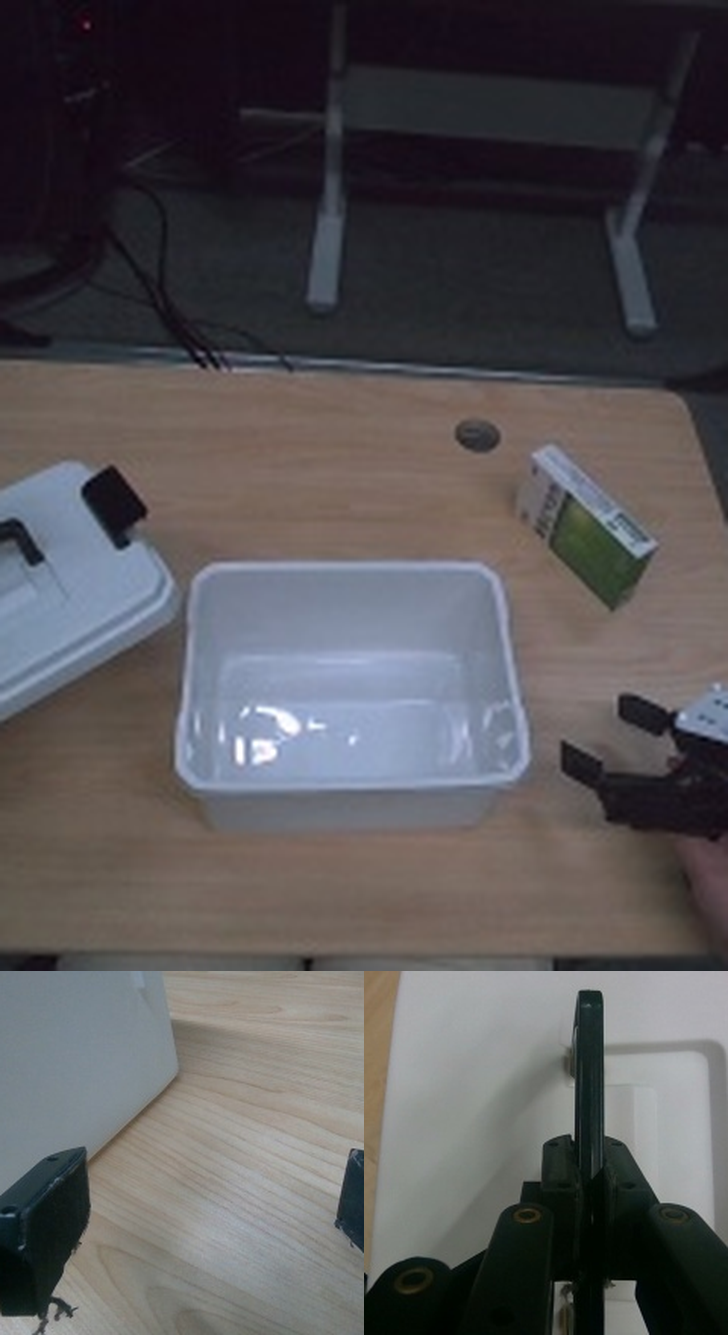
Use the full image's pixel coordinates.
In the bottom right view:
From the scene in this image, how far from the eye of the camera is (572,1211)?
0.259ft

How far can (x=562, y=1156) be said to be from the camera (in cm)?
9.6

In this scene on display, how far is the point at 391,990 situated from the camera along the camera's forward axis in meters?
0.349

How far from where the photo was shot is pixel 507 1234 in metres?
0.068

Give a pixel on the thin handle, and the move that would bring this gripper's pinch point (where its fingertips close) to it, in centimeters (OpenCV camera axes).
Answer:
(590, 1068), offset (0.2, -3.2, -1.8)

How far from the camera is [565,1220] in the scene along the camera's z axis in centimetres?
8.0

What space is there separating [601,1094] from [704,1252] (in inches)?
1.99

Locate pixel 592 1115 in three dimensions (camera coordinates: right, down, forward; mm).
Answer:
(13, -11, 93)

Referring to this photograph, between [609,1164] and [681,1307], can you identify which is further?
[609,1164]

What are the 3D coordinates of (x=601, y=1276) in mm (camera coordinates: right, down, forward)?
(14, 32, 85)

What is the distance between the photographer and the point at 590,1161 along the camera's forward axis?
9.2 centimetres

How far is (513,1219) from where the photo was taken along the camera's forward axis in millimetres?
73

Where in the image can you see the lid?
(472, 1085)

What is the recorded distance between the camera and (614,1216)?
7.9 cm

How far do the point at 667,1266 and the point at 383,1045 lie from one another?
356 millimetres

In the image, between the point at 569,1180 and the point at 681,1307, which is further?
the point at 569,1180

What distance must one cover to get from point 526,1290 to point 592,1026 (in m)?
0.075

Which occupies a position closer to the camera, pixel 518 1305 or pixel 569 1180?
pixel 518 1305

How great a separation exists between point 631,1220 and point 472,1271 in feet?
0.126
